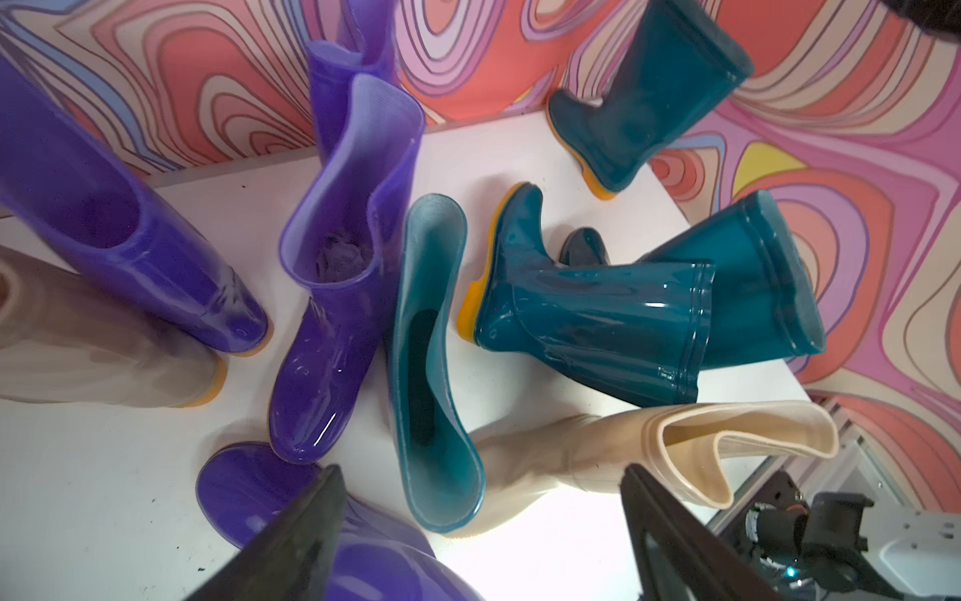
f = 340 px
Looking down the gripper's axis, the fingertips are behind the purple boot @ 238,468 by 15.5 centimetres.
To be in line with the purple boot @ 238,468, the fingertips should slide 23.3 centimetres left.
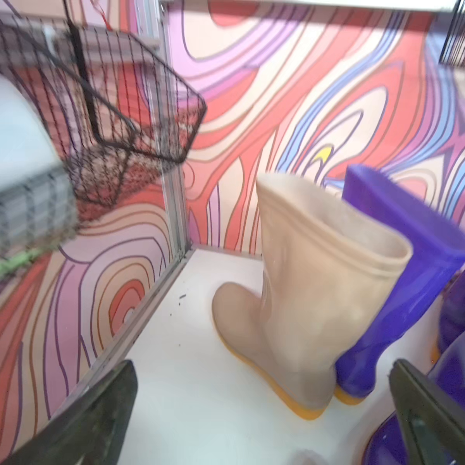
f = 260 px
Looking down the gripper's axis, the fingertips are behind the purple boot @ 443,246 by 10.3 centimetres.
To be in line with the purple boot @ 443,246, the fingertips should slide 13.3 centimetres right.
